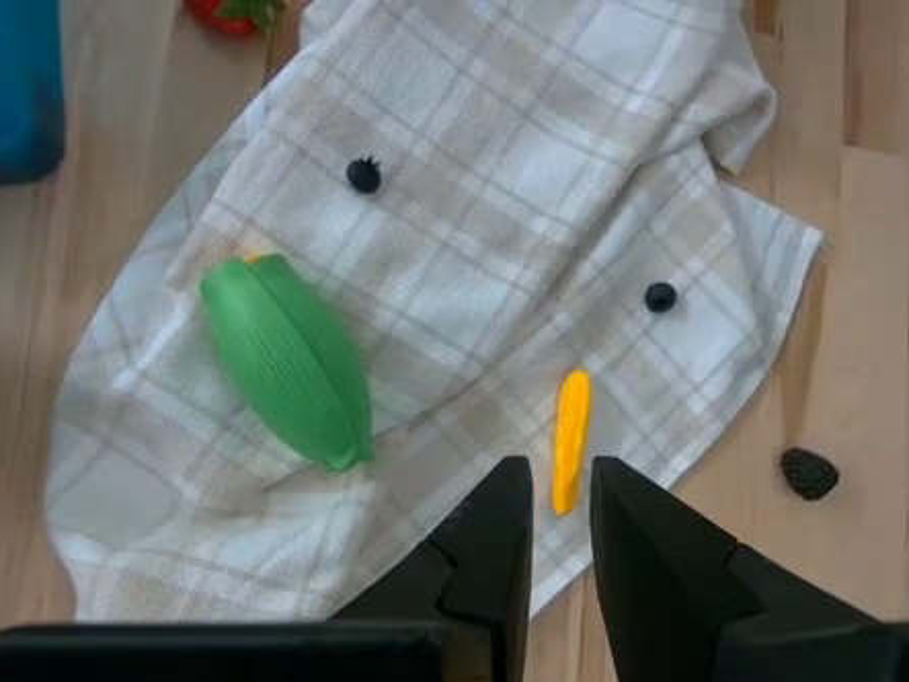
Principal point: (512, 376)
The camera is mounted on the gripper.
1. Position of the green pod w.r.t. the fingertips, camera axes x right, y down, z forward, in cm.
(-9.0, -2.5, 13.1)
